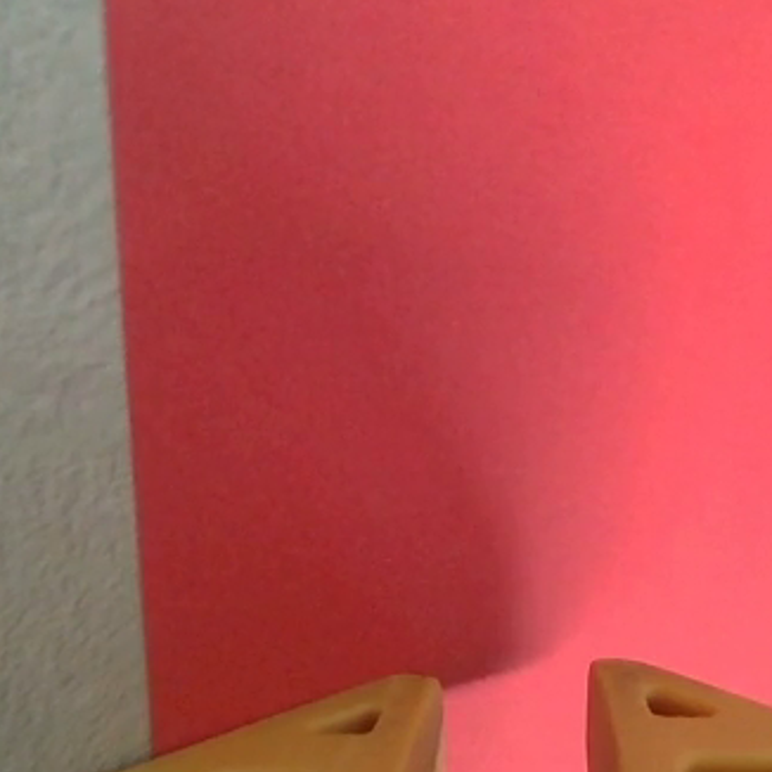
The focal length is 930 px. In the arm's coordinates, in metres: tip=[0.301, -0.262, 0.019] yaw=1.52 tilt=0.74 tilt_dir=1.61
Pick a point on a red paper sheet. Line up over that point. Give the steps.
Red paper sheet: at (623, 181)
Where the gripper would land: (485, 689)
Offset right in the image ~ 0.015 m
Offset up in the image ~ 0.051 m
Image right, in the arm's axes = (cos(yaw), sin(yaw)) = (cos(1.52), sin(1.52)) = (0.051, 0.999)
Image up, in the arm's axes = (-sin(yaw), cos(yaw)) = (-0.999, 0.051)
Move = offset right * image right + offset up * image up = 0.015 * (0.051, 0.999) + 0.051 * (-0.999, 0.051) = (-0.050, 0.018) m
Target = tip + move = (0.301, -0.262) + (-0.050, 0.018) = (0.251, -0.244) m
Length of the move = sqrt((-0.050)**2 + 0.018**2) = 0.053 m
Lined up already (within 0.02 m)? 0.053 >= 0.02, so no
